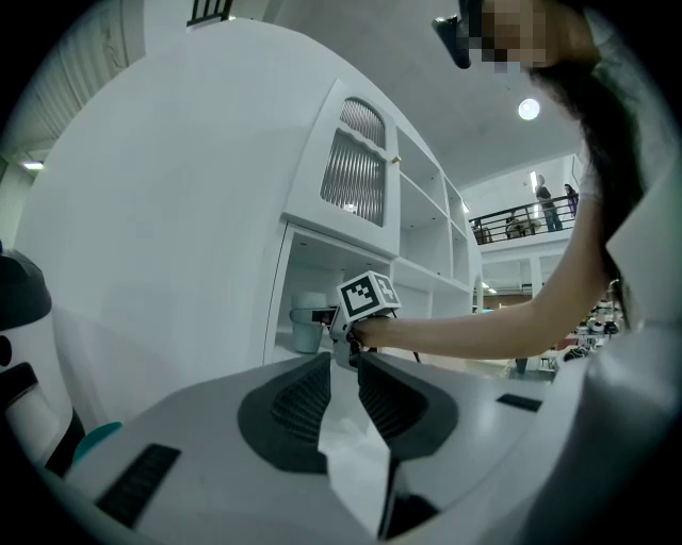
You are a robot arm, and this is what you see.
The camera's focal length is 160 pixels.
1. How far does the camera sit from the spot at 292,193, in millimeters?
264 millimeters.
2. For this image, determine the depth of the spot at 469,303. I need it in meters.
0.749 meters.
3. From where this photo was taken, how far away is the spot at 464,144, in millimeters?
3198 millimeters.
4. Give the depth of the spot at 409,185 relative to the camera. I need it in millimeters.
527 millimeters.
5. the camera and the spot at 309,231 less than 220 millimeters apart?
No.
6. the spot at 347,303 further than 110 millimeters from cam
Yes.
